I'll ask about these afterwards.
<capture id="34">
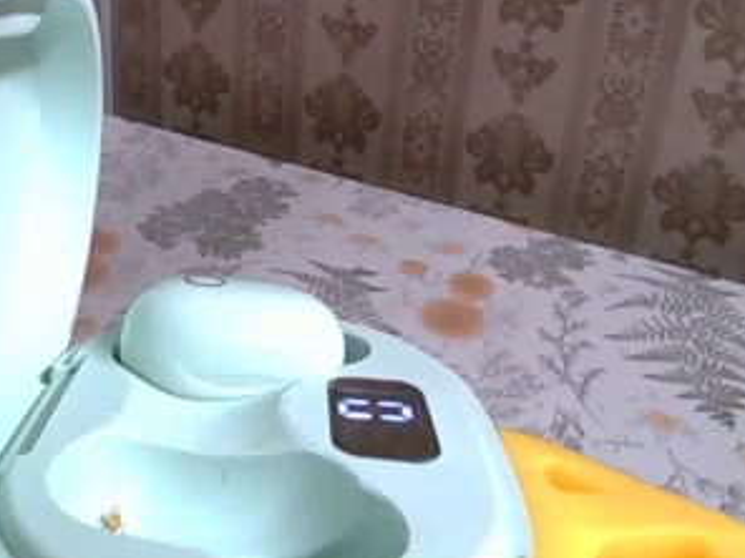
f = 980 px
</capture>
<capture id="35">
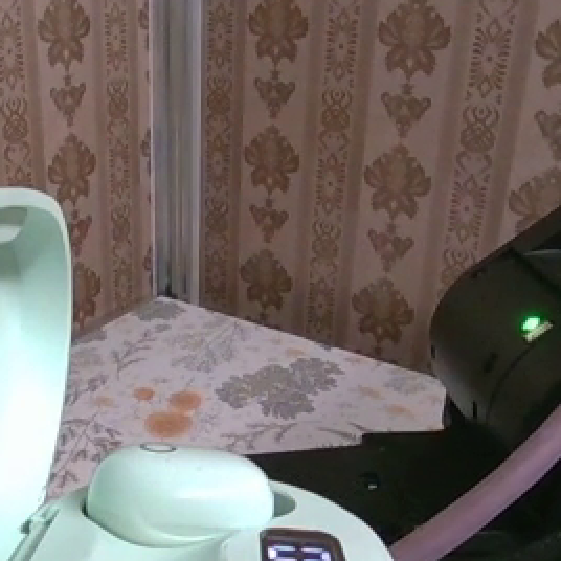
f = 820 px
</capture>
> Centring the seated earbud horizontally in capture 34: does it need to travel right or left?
right
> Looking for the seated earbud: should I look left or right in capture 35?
left
